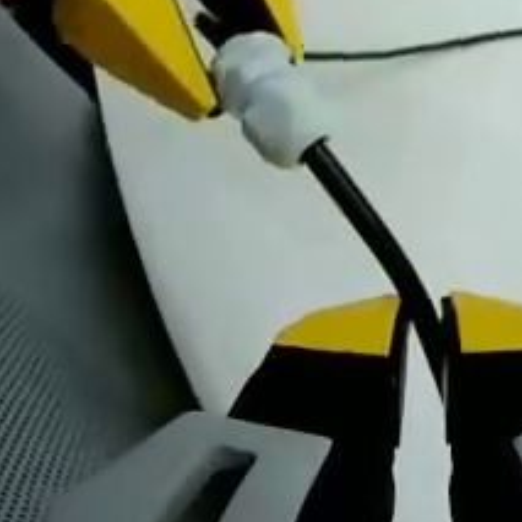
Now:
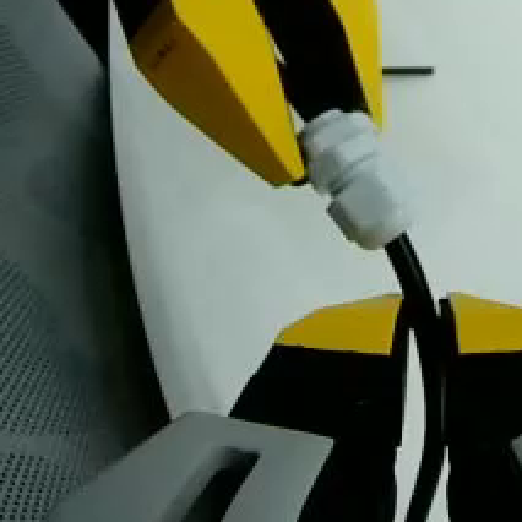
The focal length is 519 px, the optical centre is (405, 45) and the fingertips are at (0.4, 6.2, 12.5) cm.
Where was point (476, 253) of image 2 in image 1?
[485, 213]
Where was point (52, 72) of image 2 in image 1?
[43, 112]
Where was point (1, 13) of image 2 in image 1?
out of view
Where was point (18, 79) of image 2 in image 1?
[11, 125]
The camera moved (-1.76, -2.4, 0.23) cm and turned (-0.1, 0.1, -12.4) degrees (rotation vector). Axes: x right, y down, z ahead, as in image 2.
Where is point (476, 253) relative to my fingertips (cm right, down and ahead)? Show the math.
Same point in image 1: (485, 213)
Lens distortion: too large to triangulate
Depth by eye ≈ 30.3 cm
Right of the camera ≈ 4.5 cm
Down from the camera ≈ 13.0 cm
Offset = (right, down, depth) - fingertips = (4.5, 13.0, 30.3) - (0.4, 6.2, 12.5) = (4.1, 6.8, 17.8) cm
Between the fingers? no
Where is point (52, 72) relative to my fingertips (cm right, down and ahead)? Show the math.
Same point in image 1: (43, 112)
Lens distortion: too large to triangulate
Depth by eye ≈ 26.8 cm
Right of the camera ≈ -21.9 cm
Down from the camera ≈ 1.7 cm
Offset = (right, down, depth) - fingertips = (-21.9, 1.7, 26.8) - (0.4, 6.2, 12.5) = (-22.3, -4.5, 14.3) cm
Between the fingers? no
